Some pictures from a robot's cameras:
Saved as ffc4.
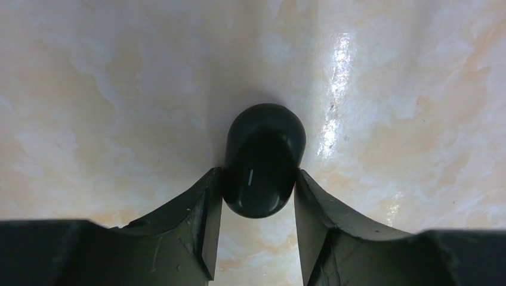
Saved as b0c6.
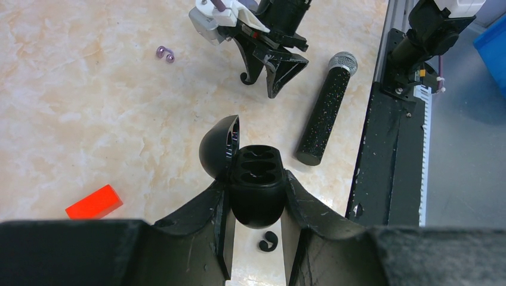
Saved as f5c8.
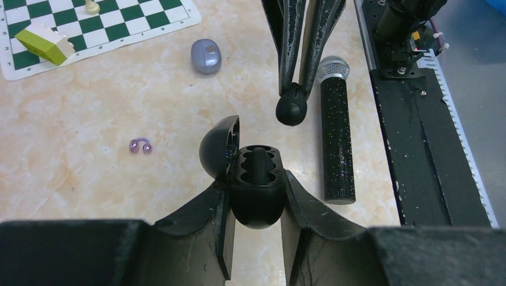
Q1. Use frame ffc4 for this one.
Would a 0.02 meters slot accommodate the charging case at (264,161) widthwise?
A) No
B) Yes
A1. A

